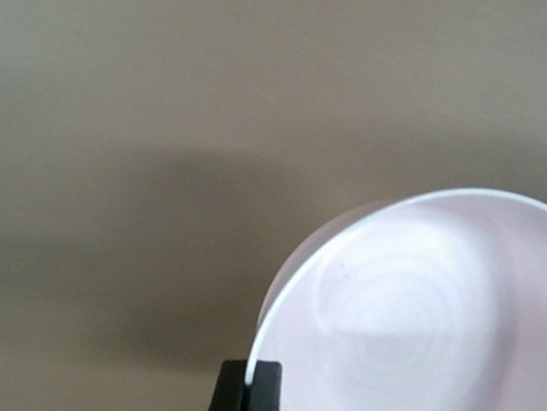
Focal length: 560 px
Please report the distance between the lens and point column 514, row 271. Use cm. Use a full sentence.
Along the camera's viewing axis, point column 514, row 271 is 18.1 centimeters out.

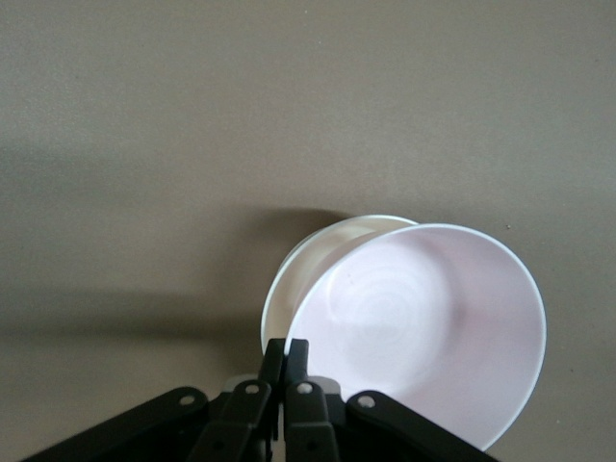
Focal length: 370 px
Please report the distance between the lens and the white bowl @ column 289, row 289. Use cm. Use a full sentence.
Along the camera's viewing axis, the white bowl @ column 289, row 289 is 21.7 centimeters out.

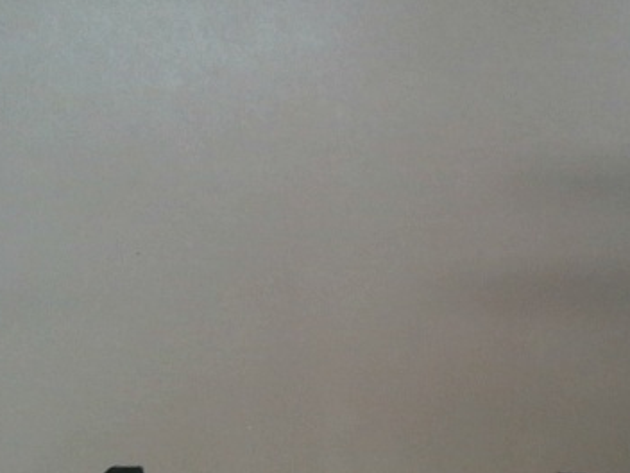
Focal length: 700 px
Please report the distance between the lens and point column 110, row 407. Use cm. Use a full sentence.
Along the camera's viewing axis, point column 110, row 407 is 69.0 centimeters out.

